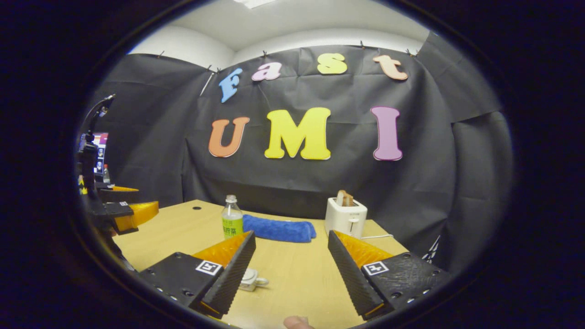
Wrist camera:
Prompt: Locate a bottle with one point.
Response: (232, 219)

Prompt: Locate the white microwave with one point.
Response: not in the image

